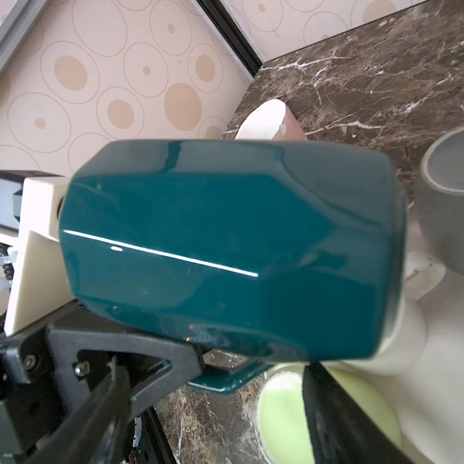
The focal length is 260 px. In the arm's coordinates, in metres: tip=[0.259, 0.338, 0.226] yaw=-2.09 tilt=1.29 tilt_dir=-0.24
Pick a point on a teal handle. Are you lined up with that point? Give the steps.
Teal handle: pixel (219, 381)
Where the gripper would land if lowered straight down: (391, 424)
Error right in the image ≈ -0.027 m
Error up in the image ≈ 0.007 m
Image right, in the arm's axes = (cos(yaw), sin(yaw)) = (cos(-2.09), sin(-2.09)) = (-0.496, -0.868)
Image up, in the arm's axes = (-sin(yaw), cos(yaw)) = (0.868, -0.496)
Move = error right × image right + error up × image up = -0.027 × (-0.496, -0.868) + 0.007 × (0.868, -0.496) = (0.019, 0.020) m
New position = tip + move = (0.259, 0.338) + (0.019, 0.020) = (0.278, 0.358) m
Length of the move = √(0.019² + 0.020²) = 0.028 m
Lined up (within 0.02 m)? 0.028 ≥ 0.02, so no
